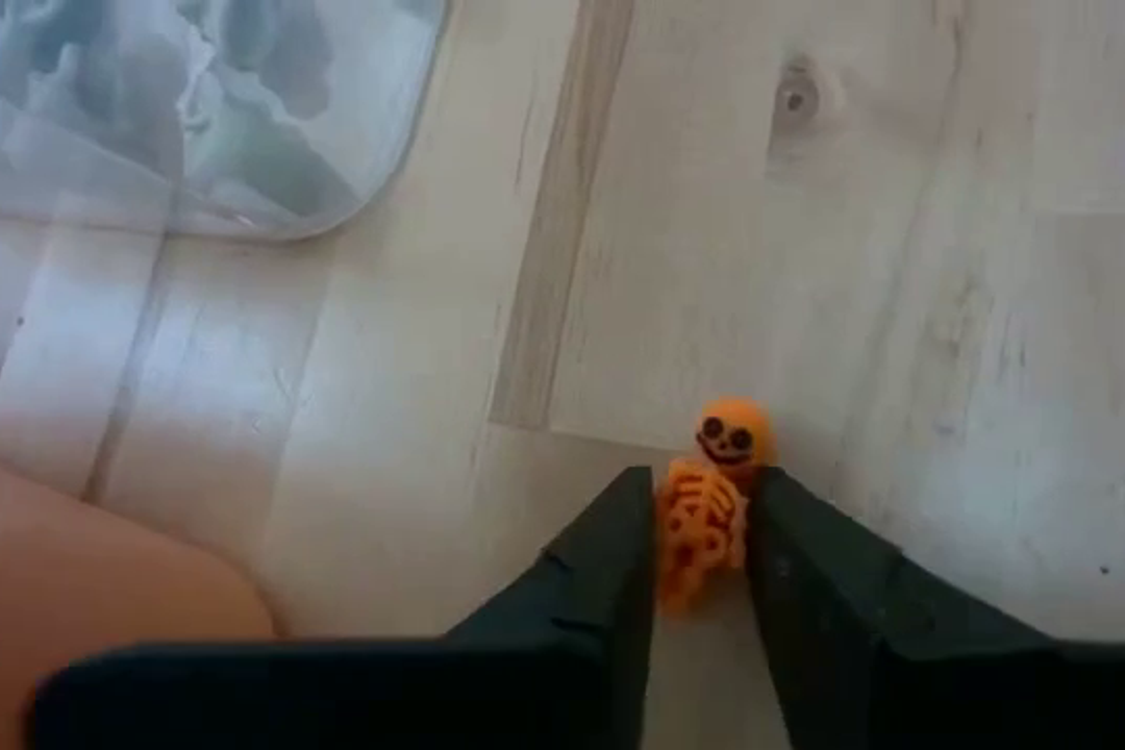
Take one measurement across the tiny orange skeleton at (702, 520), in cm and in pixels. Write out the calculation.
Real size ≈ 3.2 cm
Endpoints: (676, 611), (737, 401)
Size in pixels = √((737 − 676)² + (611 − 401)²) = 219 px
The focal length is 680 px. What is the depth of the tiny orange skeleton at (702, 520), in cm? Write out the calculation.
Distance from the camera = focal length × real size ÷ size in pixels = 680 × 3.2 ÷ 219 = 9.9 cm
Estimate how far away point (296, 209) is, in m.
0.14
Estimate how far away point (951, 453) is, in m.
0.10
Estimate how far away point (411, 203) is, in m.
0.13
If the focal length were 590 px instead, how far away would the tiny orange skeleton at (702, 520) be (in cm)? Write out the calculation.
Distance from the camera = focal length × real size ÷ size in pixels = 590 × 3.2 ÷ 219 = 8.6 cm
